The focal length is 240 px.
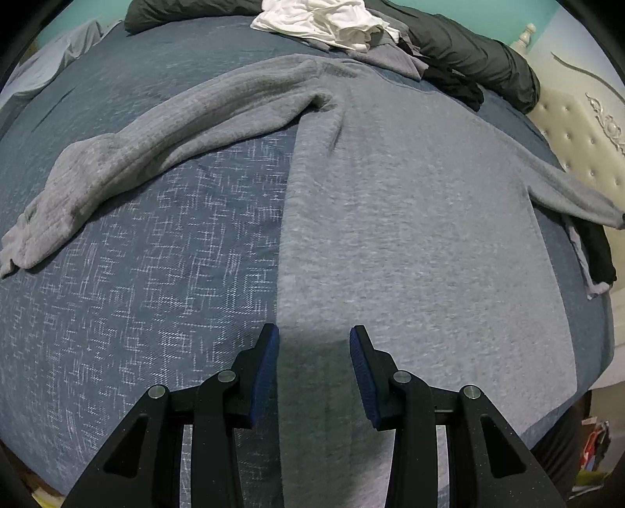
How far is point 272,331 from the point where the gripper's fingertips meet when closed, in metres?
0.026

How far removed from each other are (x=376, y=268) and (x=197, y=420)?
170mm

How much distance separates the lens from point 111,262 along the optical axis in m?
0.151

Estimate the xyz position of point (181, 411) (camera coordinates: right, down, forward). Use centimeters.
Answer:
(-4.5, 4.9, 6.2)

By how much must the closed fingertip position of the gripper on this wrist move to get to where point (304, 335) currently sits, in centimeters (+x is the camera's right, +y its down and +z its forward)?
(-0.5, 1.1, 2.5)

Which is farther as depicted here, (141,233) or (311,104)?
(311,104)

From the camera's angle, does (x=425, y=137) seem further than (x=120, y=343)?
Yes

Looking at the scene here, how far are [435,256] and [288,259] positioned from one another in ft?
0.473

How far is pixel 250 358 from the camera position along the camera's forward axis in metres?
0.090

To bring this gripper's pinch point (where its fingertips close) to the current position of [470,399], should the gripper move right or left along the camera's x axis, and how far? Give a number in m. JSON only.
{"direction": "right", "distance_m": 0.055}

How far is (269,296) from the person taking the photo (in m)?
0.177

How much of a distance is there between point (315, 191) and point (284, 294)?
98 millimetres

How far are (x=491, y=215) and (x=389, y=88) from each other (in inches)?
11.32

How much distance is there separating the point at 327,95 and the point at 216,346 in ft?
0.922

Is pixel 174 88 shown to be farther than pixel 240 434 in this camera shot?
Yes

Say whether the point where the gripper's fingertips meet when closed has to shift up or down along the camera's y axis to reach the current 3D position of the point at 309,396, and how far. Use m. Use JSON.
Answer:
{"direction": "down", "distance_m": 0.049}

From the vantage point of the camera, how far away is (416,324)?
18.2 cm

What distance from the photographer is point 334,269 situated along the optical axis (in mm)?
184

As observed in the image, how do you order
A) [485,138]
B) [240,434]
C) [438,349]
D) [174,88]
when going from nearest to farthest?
1. [240,434]
2. [438,349]
3. [174,88]
4. [485,138]

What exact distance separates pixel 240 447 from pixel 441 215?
0.288 metres

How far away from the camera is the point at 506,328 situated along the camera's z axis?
0.202 metres

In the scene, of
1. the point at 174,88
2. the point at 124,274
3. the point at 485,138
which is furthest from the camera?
the point at 485,138

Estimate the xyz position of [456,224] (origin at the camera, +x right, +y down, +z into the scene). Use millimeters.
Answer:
(165, -47, 239)

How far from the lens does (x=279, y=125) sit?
232 mm

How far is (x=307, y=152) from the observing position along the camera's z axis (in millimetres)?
210

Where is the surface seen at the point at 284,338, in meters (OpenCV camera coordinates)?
(-0.018, 0.047, 0.151)

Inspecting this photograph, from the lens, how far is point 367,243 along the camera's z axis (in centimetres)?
20.1
